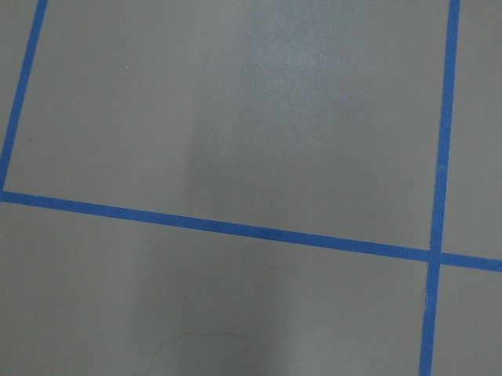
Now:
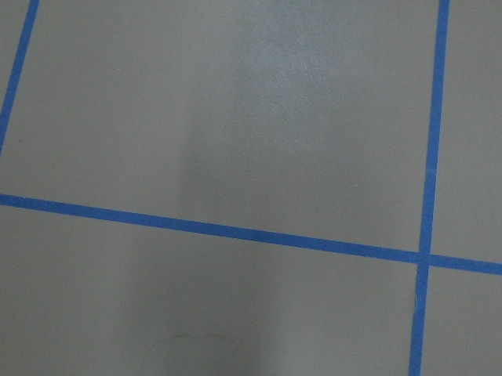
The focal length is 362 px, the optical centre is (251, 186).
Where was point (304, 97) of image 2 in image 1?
[313, 94]
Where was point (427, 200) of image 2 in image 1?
[438, 197]
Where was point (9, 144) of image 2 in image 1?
[20, 143]
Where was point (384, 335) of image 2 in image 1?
[394, 334]
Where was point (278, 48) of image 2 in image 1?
[286, 45]
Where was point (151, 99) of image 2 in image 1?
[159, 97]
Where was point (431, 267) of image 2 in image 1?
[442, 265]
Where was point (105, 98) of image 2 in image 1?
[113, 96]
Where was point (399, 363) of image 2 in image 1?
[410, 361]
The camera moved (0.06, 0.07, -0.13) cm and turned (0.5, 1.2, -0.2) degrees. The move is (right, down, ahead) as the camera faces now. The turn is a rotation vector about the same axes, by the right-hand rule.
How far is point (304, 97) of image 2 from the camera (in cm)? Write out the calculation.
Match in image 1: (313, 94)
Lens distortion: small
Without the rotation = (313, 94) rotated by (-0.5, -1.2, 0.2) degrees = (305, 98)
Disparity in x = 305 − 304 = 1 px, too small to triangulate
Depth by eye ≈ 34.5 cm
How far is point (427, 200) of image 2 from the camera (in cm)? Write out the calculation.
Match in image 1: (438, 197)
Lens distortion: small
Without the rotation = (438, 197) rotated by (-0.5, -1.2, 0.2) degrees = (429, 201)
Disparity in x = 429 − 427 = 2 px, too small to triangulate
Depth by eye ≈ 32.9 cm
